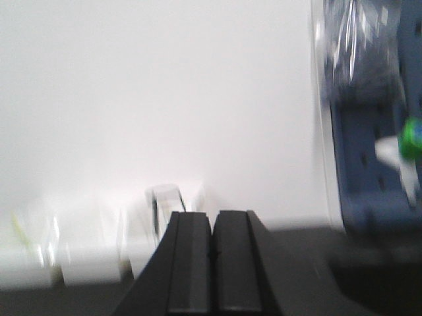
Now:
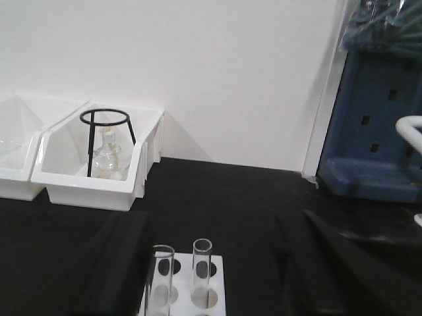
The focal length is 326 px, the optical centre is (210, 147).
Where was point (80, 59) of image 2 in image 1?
[139, 158]
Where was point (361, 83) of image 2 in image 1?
[349, 133]
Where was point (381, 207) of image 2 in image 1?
[398, 228]
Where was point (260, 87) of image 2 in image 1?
[274, 152]
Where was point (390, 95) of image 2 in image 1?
[375, 137]
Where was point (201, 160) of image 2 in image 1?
hidden
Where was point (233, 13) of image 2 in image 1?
[242, 105]
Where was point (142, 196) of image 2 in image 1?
hidden
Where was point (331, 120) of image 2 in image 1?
[336, 167]
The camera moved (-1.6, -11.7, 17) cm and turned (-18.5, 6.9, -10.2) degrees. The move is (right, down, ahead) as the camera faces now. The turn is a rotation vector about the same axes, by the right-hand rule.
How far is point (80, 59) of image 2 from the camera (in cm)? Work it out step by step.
Same point in image 1: (139, 158)
Lens distortion: small
Without the rotation = (139, 158) rotated by (18.5, -6.9, 10.2) degrees = (101, 31)
Parallax in y = 31 - 59 = -28 px
Pixels from centre = 31 - 147 = -116 px
Depth = (focal length * move down - pixels from centre * move ahead) / parallax = (326 * (-11.7) - (-116) * 17) / (-28) = (-3814.2 - (-1972)) / (-28) = -1842.2 / (-28) = 65.8 cm
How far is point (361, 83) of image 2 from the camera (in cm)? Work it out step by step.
Same point in image 1: (349, 133)
Lens distortion: small
Without the rotation = (349, 133) rotated by (18.5, -6.9, 10.2) degrees = (321, 48)
Parallax in x = 321 - 361 = -40 px
Pixels from centre = 321 - 210 = 111 px
Depth = (focal length * move right - pixels from centre * move ahead) / parallax = (326 * (-1.6) - 111 * 17) / (-40) = (-521.6 - 1887) / (-40) = -2408.6 / (-40) = 60.2 cm
